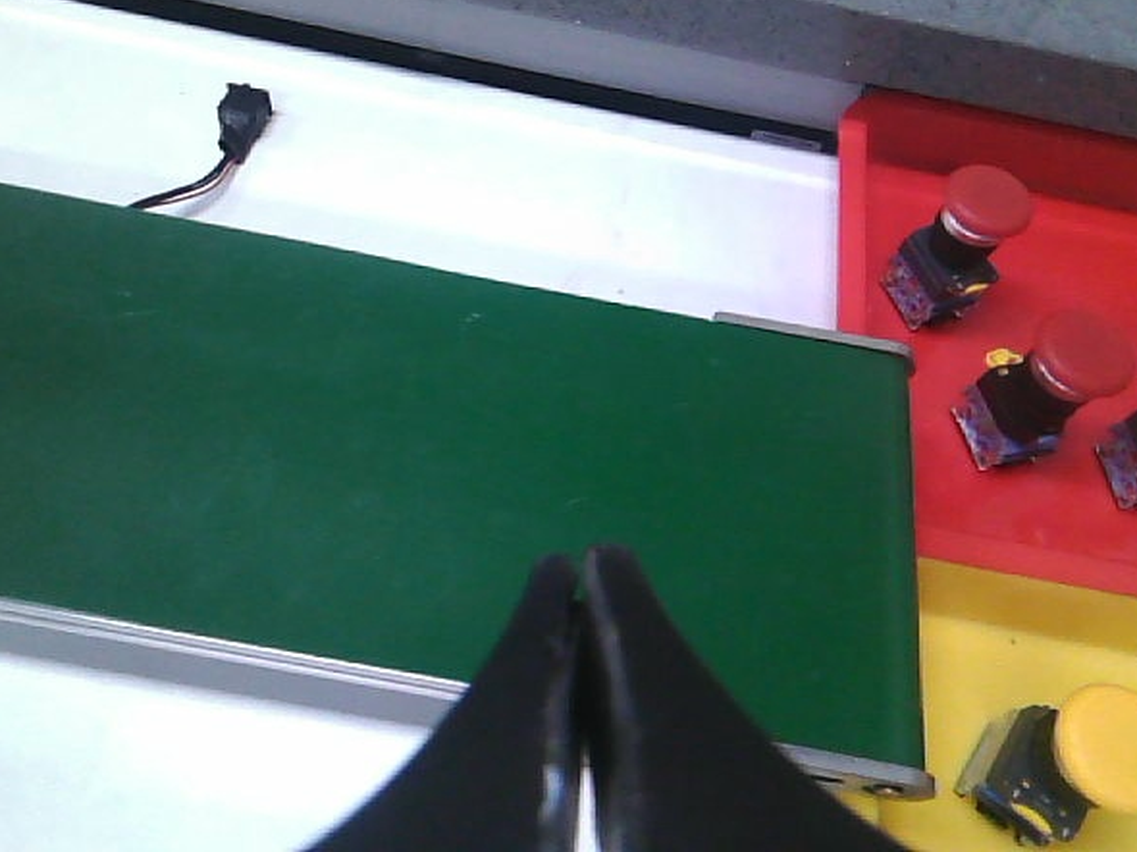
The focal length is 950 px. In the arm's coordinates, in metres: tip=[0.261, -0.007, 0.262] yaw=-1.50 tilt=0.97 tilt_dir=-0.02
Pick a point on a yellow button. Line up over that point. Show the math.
Yellow button: pixel (1116, 750)
Where the gripper would land: below the picture
Offset right in the picture ≈ 0.174 m
Offset up in the picture ≈ 0.026 m
Picture right, in the arm's axes = (cos(yaw), sin(yaw)) = (cos(-1.50), sin(-1.50)) = (0.071, -0.997)
Picture up, in the arm's axes = (-sin(yaw), cos(yaw)) = (0.997, 0.071)
Move = offset right × picture right + offset up × picture up = 0.174 × (0.071, -0.997) + 0.026 × (0.997, 0.071) = (0.038, -0.172) m
Goal = tip + move = (0.261, -0.007) + (0.038, -0.172) = (0.299, -0.179) m
Distance to move = √(0.038² + (-0.172)²) = 0.176 m
Lined up before the move (within 0.02 m)? 0.176 ≥ 0.02, so no
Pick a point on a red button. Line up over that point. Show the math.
Red button: pixel (989, 201)
Where the gripper would land: below the picture
Offset right in the picture ≈ 0.187 m
Offset up in the picture ≈ 0.237 m
Picture right, in the arm's axes = (cos(yaw), sin(yaw)) = (cos(-1.50), sin(-1.50)) = (0.071, -0.997)
Picture up, in the arm's axes = (-sin(yaw), cos(yaw)) = (0.997, 0.071)
Move = offset right × picture right + offset up × picture up = 0.187 × (0.071, -0.997) + 0.237 × (0.997, 0.071) = (0.250, -0.170) m
Goal = tip + move = (0.261, -0.007) + (0.250, -0.170) = (0.511, -0.177) m
Distance to move = √(0.250² + (-0.170)²) = 0.302 m
Lined up before the move (within 0.02 m)? 0.302 ≥ 0.02, so no
